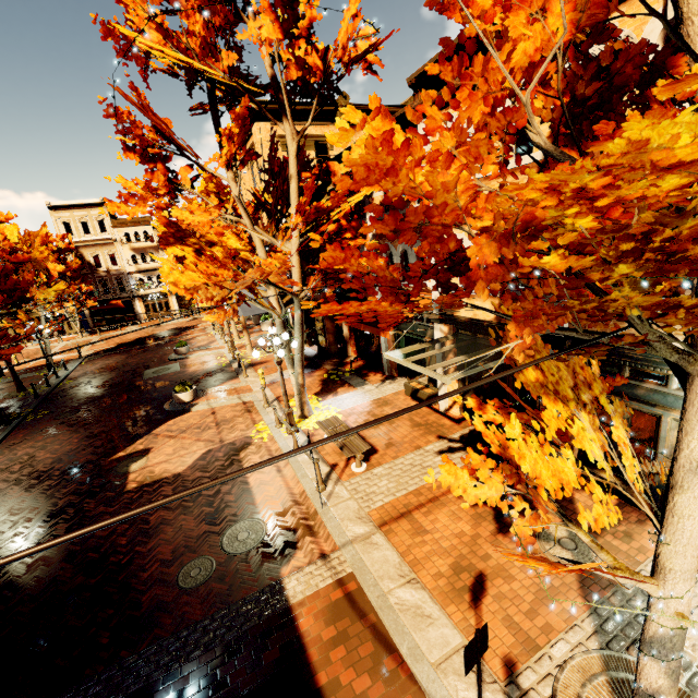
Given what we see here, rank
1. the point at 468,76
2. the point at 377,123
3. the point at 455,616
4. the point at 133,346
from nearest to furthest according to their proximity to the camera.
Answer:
the point at 377,123, the point at 468,76, the point at 455,616, the point at 133,346

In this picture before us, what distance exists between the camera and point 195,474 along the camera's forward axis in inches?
412

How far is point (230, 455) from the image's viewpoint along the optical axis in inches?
444

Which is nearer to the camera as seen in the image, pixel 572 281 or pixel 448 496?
pixel 572 281

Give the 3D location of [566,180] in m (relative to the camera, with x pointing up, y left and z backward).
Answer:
(0.76, -0.98, -1.58)

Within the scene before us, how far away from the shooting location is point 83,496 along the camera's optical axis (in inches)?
401

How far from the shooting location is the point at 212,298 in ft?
30.6

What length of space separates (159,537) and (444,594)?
650 cm

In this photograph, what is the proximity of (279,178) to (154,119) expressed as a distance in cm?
363

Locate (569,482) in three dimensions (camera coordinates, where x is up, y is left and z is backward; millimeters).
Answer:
(-1085, -1793, -2834)

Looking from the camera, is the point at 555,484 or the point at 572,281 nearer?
the point at 572,281

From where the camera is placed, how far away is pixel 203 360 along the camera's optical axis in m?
22.9

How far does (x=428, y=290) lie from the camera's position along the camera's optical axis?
2.86m

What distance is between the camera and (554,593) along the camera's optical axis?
567 cm

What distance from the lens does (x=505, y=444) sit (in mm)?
3914

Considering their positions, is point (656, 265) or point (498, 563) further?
point (498, 563)

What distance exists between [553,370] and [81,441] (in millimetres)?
16608

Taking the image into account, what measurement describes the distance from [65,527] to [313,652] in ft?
25.1

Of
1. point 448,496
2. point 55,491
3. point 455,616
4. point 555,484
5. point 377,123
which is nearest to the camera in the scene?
point 377,123

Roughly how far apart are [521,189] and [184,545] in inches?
365

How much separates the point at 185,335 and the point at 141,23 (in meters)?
26.7

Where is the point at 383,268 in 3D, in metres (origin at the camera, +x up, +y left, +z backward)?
(0.64, -0.27, -2.79)

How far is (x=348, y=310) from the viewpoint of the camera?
2578 millimetres
